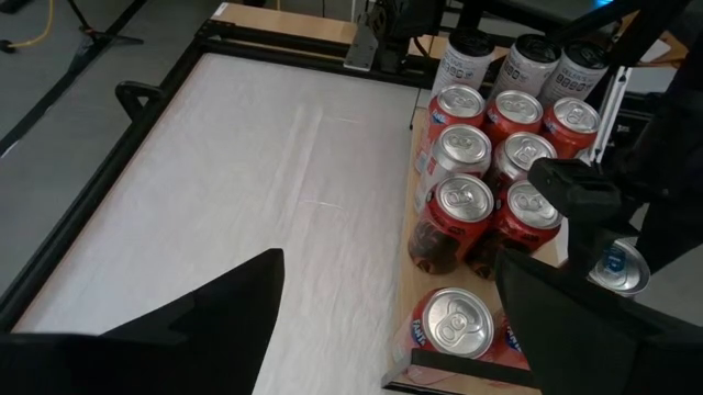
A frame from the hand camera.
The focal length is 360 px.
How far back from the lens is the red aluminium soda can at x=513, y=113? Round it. approx. 16in
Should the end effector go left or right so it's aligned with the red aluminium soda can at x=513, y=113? right
